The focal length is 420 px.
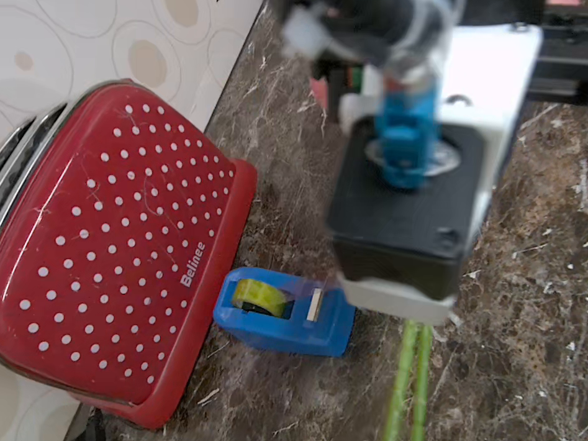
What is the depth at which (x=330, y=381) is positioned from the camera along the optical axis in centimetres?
32.7

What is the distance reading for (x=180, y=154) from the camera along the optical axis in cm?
41.2

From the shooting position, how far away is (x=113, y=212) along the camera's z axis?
357 mm

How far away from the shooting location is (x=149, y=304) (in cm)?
37.6

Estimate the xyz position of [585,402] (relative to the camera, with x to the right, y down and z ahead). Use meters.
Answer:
(0.173, 0.101, 0.226)

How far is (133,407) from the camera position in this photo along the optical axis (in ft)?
1.257

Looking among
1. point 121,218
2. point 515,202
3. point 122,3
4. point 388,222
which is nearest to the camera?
point 388,222

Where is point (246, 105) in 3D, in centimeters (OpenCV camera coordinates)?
(-6.4, -15.0, 61.0)

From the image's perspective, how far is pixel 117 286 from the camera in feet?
1.165

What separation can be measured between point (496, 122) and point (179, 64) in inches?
25.27

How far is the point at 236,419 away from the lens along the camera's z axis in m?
0.361

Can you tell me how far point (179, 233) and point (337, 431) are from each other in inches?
8.60

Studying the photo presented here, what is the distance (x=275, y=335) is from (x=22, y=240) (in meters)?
0.194

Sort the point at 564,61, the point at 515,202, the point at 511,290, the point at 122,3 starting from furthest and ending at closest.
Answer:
the point at 122,3, the point at 515,202, the point at 511,290, the point at 564,61

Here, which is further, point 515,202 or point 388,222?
point 515,202

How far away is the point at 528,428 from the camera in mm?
236

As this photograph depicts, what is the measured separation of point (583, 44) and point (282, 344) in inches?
11.11

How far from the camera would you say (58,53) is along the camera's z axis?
53.5 cm

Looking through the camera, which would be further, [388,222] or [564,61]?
[564,61]

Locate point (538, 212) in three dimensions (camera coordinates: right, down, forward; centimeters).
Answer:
(18.2, -0.5, 29.7)

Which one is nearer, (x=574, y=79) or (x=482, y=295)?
(x=574, y=79)

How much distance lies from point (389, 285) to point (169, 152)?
0.343 meters

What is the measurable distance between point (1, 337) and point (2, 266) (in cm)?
4.6
